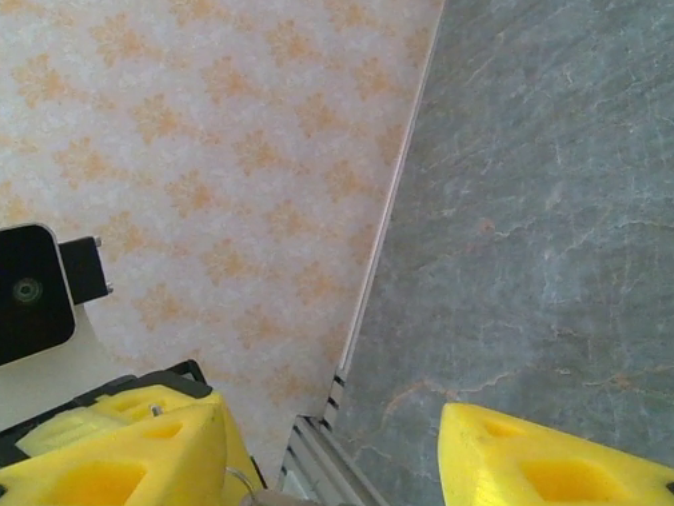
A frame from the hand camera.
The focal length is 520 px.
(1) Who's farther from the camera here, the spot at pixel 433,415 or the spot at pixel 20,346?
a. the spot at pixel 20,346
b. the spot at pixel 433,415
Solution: b
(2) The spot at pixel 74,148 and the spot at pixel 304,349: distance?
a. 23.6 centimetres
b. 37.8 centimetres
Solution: b
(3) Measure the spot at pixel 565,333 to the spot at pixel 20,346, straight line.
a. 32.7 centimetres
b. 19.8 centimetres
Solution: a
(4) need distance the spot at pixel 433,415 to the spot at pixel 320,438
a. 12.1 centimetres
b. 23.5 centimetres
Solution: b
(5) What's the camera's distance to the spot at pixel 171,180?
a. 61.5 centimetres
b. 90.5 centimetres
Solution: a
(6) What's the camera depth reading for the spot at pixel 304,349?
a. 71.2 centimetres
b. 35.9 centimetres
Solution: a
